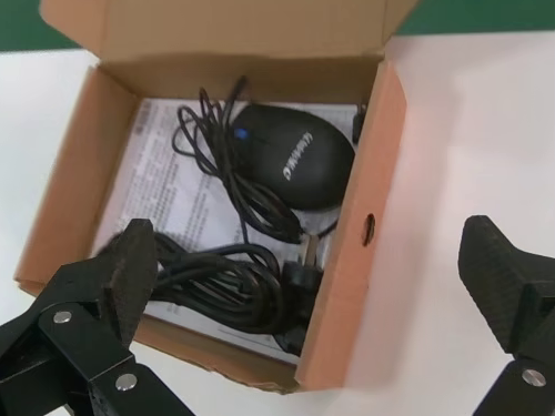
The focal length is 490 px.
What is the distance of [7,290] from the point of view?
0.425 meters

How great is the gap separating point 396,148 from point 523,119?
7.0cm

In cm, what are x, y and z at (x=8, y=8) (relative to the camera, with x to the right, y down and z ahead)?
(-114.8, -85.2, 205.2)

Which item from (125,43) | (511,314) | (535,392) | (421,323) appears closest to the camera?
(535,392)

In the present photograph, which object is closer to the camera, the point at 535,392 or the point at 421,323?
the point at 535,392

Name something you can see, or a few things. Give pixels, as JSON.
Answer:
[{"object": "cable", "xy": [229, 282]}]

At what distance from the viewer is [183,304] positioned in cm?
30.6

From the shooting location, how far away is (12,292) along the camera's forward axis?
16.56 inches

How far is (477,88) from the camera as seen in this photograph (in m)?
0.278

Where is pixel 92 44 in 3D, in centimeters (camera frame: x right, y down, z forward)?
(-13.8, -12.2, 36.2)

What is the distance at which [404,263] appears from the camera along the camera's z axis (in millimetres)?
275

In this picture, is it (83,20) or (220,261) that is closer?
(220,261)

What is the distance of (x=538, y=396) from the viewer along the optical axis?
76 millimetres

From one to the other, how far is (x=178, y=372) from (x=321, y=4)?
0.823 feet

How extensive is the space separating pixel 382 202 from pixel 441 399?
0.359ft

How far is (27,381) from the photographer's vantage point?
0.310 feet

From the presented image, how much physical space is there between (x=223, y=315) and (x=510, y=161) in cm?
18.4

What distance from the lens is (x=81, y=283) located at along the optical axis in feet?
0.374
